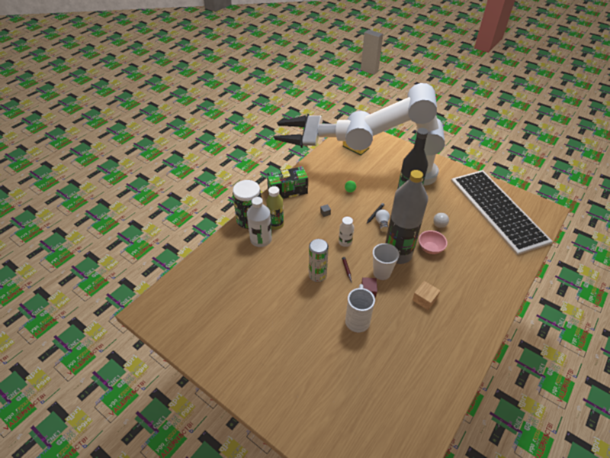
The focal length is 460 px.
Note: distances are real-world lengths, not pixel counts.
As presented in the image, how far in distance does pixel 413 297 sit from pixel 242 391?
518 millimetres

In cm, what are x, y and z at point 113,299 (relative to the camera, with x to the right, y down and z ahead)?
(-84.8, 31.3, 204.7)

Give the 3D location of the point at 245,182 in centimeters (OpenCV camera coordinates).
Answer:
(-18.2, -14.3, 140.3)

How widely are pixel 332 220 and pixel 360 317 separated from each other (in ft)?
1.354

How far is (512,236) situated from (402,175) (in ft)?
1.266

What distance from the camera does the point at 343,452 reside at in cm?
101.3

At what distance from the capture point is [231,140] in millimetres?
2833

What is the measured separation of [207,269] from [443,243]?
71.1cm

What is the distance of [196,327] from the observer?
1221 mm

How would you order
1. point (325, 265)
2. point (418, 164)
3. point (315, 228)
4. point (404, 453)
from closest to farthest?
point (404, 453) → point (325, 265) → point (418, 164) → point (315, 228)

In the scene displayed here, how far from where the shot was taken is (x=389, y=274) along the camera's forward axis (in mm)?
1310

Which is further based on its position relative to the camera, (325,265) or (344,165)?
(344,165)

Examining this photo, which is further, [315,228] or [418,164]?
[315,228]

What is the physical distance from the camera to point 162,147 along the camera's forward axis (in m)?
2.781

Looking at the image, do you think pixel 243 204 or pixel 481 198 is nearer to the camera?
pixel 243 204

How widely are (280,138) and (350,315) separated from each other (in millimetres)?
665

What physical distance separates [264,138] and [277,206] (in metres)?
1.549

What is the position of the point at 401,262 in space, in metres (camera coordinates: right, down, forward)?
(0.284, 0.098, 1.360)

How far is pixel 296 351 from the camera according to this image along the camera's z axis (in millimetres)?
1175

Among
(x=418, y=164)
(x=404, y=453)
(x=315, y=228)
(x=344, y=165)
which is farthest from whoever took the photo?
(x=344, y=165)

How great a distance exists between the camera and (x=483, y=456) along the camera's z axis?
1610 mm

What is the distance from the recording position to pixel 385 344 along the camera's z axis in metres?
1.189

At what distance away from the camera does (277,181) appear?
4.941 ft
